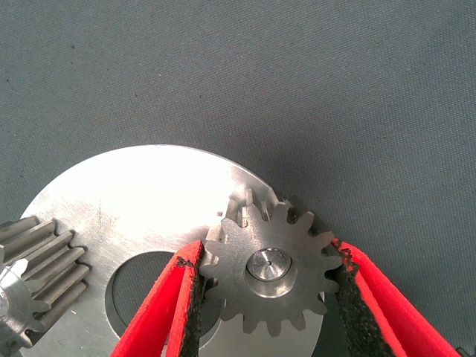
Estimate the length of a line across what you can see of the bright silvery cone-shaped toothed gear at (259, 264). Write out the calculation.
Real span ≈ 3.8 cm
Edges: (205, 241), (325, 292)
Span in the image = sqrt((325 - 205)^2 + (292 - 241)^2) = 130 px
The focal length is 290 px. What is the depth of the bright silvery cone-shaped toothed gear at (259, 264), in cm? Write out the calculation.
Distance = focal length * real span / span in the image = 290 * 3.8 / 130 = 8.5 cm
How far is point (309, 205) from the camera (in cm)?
12.4
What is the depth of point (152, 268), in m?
0.126
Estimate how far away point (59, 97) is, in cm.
11.4
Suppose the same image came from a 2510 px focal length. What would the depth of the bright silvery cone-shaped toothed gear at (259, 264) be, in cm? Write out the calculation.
Distance = focal length * real span / span in the image = 2510 * 3.8 / 130 = 73.4 cm
